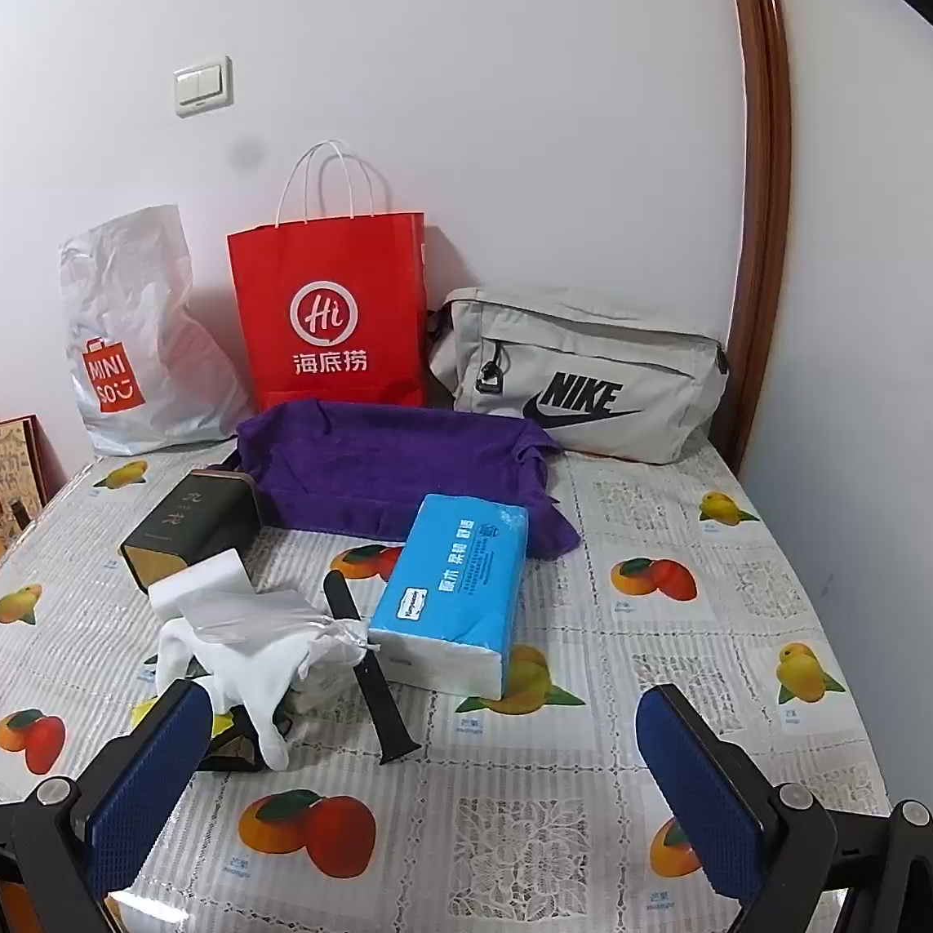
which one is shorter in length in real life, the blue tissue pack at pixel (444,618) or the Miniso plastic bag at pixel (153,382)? The blue tissue pack
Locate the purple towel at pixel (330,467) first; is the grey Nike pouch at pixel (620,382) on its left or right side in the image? Right
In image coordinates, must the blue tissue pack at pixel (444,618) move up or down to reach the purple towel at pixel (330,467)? Up
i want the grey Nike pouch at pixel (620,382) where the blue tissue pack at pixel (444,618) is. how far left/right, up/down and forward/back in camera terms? Left by 21.4 centimeters, down by 23.2 centimeters and back by 21.7 centimeters
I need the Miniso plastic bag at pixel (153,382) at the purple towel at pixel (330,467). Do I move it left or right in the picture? Right
